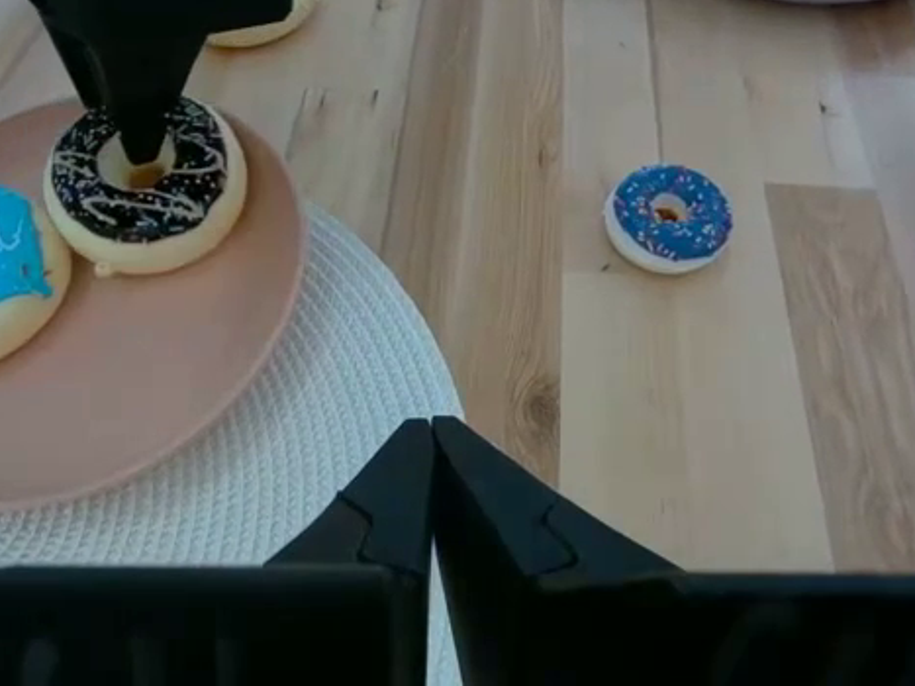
width of the blue-iced donut @ <667, 214> in scene (m): 0.048
spatial distance the blue-iced donut @ <667, 214> to the pink plate @ <16, 434> (m): 0.264
